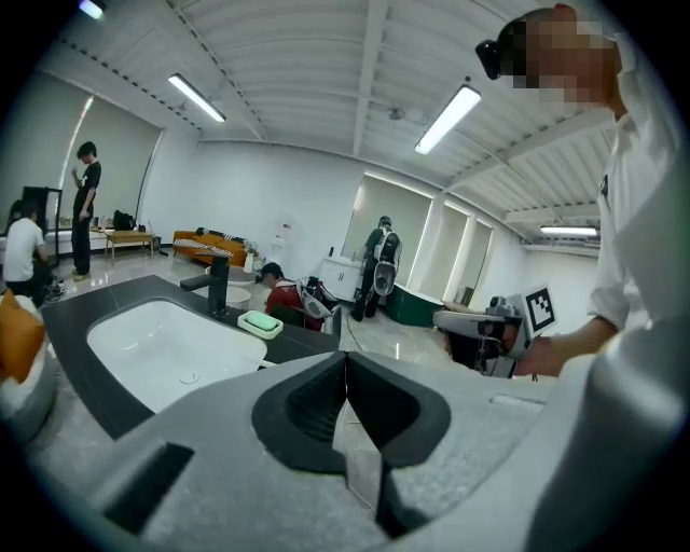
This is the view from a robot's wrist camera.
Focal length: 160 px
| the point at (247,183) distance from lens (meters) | 2.85 |
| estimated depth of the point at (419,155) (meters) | 2.36 |
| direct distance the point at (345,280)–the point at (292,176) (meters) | 2.30 |
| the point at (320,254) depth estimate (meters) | 3.11 |
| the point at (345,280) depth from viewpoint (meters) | 2.67 |
